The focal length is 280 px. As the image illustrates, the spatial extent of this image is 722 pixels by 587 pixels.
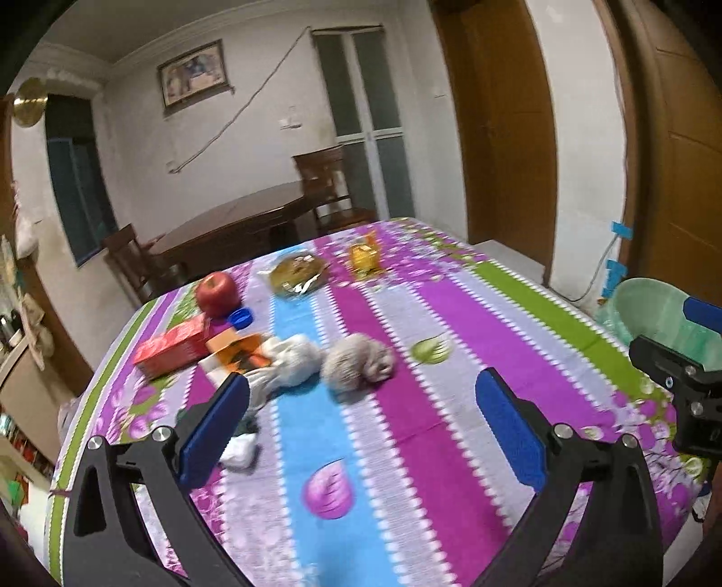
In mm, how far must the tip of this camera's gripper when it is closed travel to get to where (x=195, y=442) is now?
84

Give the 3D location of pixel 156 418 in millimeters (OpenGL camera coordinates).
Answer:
(-253, -145, -245)

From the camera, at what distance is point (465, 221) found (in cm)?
220.7

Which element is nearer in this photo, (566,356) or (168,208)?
(566,356)

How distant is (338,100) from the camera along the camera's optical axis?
1956 mm

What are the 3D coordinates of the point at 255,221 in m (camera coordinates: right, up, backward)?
(-0.488, 0.352, -1.152)

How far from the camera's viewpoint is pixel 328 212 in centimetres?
235.2

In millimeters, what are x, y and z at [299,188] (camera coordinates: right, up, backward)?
(-392, 669, -1560)

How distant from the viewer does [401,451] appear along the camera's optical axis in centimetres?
18.9

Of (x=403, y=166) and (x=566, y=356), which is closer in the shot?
(x=566, y=356)

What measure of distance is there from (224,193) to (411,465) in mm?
2406

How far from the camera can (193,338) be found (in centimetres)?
31.9

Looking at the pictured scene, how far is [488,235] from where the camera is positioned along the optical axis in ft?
7.336

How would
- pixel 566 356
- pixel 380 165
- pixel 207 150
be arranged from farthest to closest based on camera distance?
pixel 380 165
pixel 207 150
pixel 566 356

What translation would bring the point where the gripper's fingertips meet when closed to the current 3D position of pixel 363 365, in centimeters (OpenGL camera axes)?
(-0.1, -2.4, -11.7)

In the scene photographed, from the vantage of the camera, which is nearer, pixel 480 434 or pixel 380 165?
pixel 480 434

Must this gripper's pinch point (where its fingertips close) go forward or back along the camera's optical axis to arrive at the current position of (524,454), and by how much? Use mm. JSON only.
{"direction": "back", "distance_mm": 66}

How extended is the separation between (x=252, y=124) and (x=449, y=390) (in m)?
2.395

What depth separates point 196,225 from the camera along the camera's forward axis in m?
1.421

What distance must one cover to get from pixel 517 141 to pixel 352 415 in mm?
2058

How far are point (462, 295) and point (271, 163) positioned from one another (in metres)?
2.202

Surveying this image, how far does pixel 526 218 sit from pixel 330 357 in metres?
2.047

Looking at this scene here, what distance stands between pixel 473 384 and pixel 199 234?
1320mm

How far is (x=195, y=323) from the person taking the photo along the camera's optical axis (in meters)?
0.341

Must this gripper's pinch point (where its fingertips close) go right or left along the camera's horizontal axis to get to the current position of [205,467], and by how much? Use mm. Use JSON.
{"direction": "left", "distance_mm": 49}

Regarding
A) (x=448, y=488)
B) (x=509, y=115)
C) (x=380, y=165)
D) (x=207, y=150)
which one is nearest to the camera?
(x=448, y=488)

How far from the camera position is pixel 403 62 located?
6.091ft
